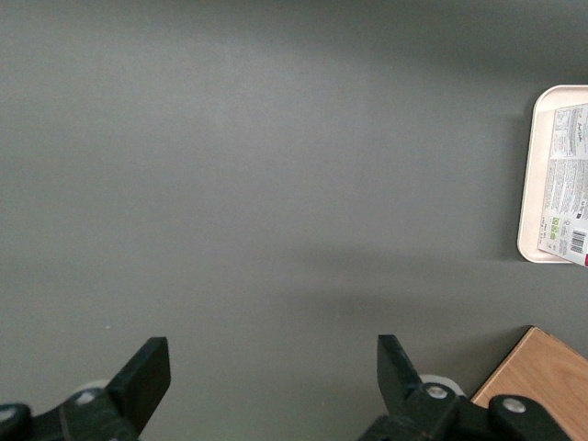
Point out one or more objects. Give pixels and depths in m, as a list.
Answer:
- box (569, 179): 0.511 m
- tray (530, 188): 0.544 m

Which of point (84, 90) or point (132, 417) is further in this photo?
point (84, 90)

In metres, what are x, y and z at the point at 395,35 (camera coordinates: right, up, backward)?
(0.142, 0.273, -0.509)

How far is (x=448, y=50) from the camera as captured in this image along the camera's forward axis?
511 millimetres

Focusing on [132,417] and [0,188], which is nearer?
[132,417]

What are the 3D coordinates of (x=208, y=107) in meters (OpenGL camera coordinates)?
(-0.132, 0.175, -0.531)

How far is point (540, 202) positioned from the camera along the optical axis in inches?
21.57

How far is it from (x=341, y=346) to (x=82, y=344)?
1.451 feet

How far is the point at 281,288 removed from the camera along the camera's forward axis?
1.906 ft

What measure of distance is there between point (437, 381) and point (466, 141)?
0.508 meters

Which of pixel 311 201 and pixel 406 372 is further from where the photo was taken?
pixel 311 201

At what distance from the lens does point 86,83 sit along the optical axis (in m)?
0.526

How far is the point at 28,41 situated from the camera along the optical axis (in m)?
0.517

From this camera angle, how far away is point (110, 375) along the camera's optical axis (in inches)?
24.25

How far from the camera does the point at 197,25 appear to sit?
1.674 ft

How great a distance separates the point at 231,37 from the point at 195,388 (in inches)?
22.50

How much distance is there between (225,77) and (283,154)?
14.0 cm

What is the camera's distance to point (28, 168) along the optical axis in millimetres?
551
